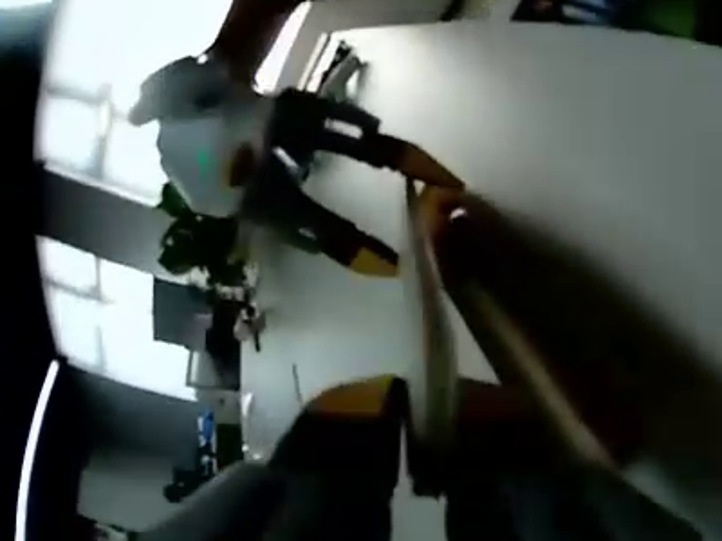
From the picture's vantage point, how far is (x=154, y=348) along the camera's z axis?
3304 mm

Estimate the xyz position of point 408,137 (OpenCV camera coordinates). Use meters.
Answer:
(0.051, -0.144, 0.392)

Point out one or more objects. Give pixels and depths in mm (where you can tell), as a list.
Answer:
- white bench (697, 251): 107 mm
- case (428, 305)

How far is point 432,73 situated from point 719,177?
34.1 cm

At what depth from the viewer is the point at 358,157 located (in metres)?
0.223

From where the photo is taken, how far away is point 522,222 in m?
0.210

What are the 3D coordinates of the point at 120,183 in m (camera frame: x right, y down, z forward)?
(-1.827, -0.552, 2.349)

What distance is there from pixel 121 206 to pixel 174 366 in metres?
1.787

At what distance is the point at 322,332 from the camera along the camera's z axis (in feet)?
1.693

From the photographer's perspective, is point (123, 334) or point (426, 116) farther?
point (123, 334)

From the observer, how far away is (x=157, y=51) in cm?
188.3

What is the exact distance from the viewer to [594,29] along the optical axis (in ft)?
0.544

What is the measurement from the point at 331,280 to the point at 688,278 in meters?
0.454

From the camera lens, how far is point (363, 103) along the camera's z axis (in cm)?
59.6

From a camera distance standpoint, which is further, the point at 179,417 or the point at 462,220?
the point at 179,417

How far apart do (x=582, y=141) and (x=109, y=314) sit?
383.2 centimetres

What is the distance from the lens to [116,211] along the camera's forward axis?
2.414 metres

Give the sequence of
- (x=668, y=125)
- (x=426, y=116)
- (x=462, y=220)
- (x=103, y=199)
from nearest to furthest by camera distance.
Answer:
(x=668, y=125) < (x=462, y=220) < (x=426, y=116) < (x=103, y=199)
